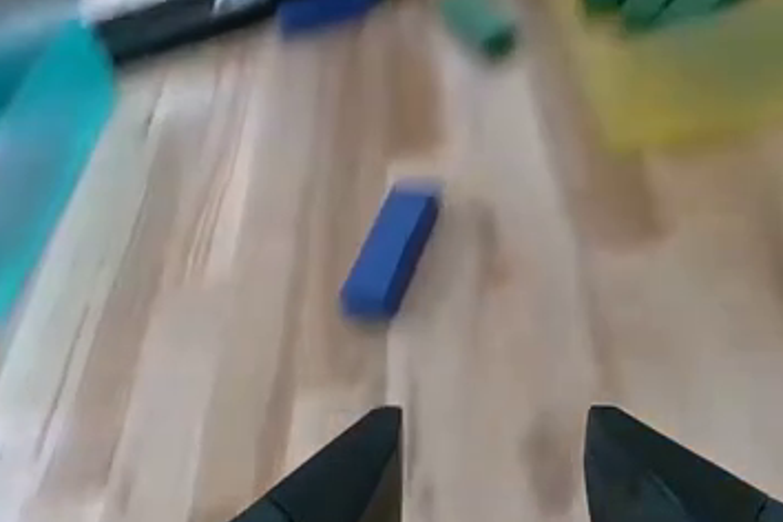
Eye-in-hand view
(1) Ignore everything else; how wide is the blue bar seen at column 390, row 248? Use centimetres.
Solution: ~2.9 centimetres
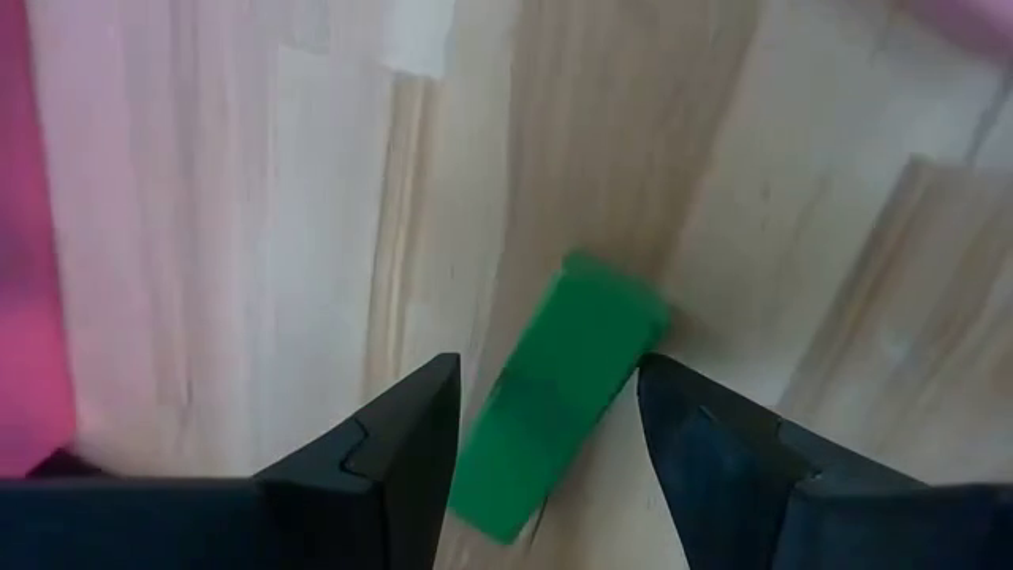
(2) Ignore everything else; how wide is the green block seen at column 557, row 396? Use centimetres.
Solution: ~2.4 centimetres
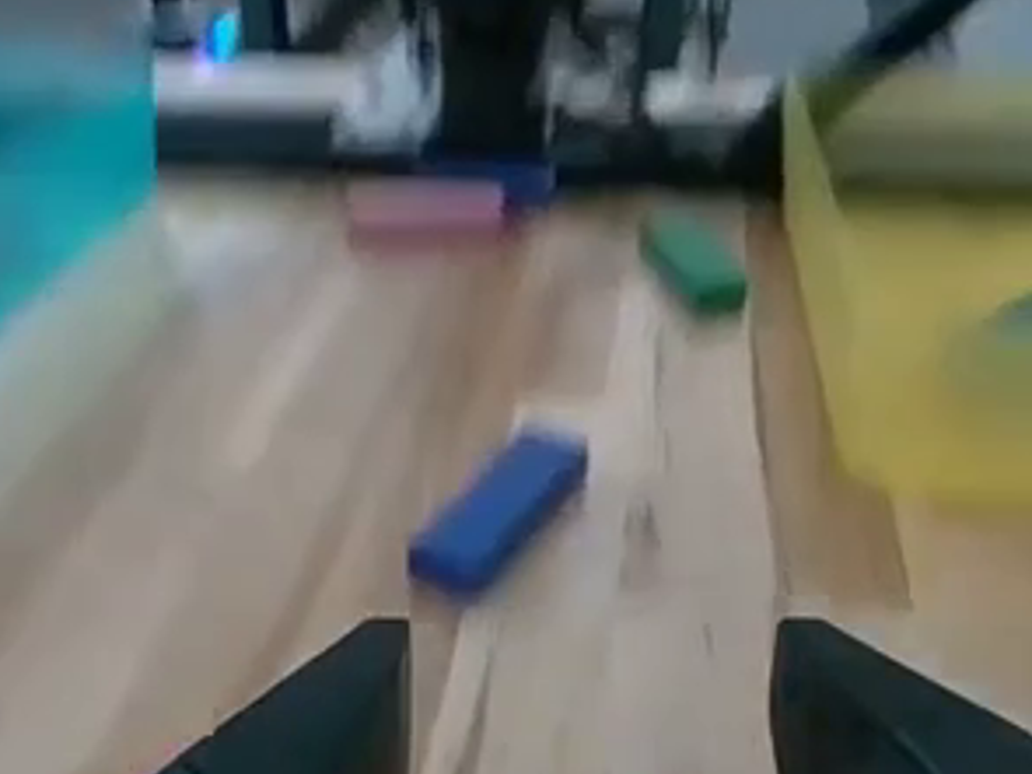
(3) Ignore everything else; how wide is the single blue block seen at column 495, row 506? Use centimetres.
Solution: ~2.8 centimetres
